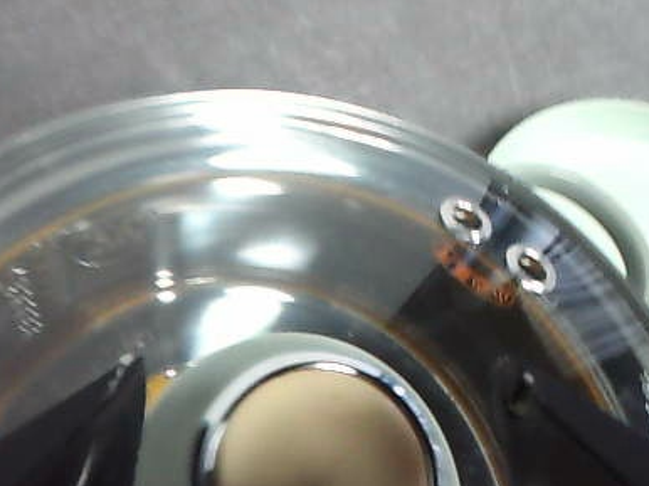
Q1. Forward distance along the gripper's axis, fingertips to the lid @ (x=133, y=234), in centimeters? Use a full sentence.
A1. Only counting the approach direction, the lid @ (x=133, y=234) is forward of the fingertip plane by 11.0 cm.

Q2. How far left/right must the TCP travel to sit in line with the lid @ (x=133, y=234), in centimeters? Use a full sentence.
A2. The TCP must translate sideways to align with the lid @ (x=133, y=234), by 5.9 cm to the left.

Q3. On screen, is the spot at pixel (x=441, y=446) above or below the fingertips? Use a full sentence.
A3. The spot at pixel (x=441, y=446) appears below the fingertips in the image.

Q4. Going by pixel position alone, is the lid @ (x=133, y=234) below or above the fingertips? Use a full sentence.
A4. The lid @ (x=133, y=234) appears above the fingertips in the picture.

